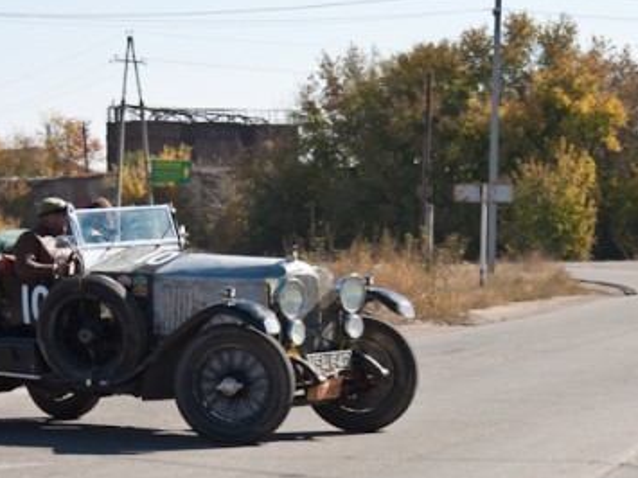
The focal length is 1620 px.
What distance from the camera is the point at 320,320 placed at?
13.1 meters

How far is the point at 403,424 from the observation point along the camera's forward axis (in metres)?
13.8

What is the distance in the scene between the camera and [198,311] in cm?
1244

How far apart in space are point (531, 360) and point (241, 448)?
9387mm

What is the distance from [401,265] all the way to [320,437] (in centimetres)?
2130

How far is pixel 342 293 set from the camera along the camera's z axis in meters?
13.0

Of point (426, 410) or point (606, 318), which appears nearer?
point (426, 410)

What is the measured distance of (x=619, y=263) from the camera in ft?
219

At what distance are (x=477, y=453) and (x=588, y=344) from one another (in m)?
12.0

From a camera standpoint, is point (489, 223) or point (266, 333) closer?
point (266, 333)

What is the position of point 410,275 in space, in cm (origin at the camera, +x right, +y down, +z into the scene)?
(187, 75, 3285)

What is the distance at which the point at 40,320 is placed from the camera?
1289 centimetres

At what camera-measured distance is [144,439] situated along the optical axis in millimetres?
12796

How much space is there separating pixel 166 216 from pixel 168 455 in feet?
11.6

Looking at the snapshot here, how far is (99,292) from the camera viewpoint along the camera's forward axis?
12.7 meters

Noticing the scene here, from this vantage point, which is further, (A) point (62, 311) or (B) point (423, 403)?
(B) point (423, 403)

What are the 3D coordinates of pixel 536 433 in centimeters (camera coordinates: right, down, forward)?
(179, 160, 1322)

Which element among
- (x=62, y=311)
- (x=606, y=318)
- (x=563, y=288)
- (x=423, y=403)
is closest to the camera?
(x=62, y=311)

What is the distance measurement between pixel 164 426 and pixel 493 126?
35041mm

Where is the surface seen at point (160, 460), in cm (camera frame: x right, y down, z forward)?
(-112, 158, 1147)

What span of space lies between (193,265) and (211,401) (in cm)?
129

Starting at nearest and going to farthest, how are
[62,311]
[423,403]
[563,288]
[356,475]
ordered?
[356,475]
[62,311]
[423,403]
[563,288]

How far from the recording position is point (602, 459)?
11845 mm
